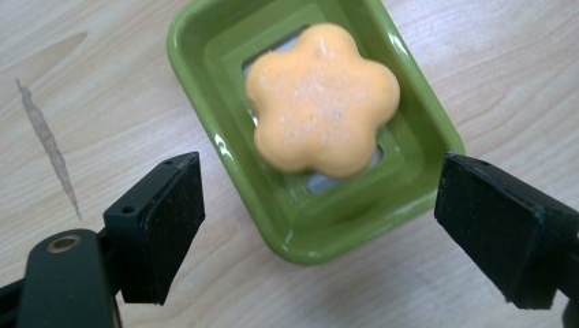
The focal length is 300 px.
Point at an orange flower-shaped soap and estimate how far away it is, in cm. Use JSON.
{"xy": [322, 92], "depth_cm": 12.7}
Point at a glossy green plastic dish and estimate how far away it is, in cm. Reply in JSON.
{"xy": [312, 226], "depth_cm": 14.7}
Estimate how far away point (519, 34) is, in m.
0.150
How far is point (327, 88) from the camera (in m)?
0.127
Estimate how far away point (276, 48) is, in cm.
15.7
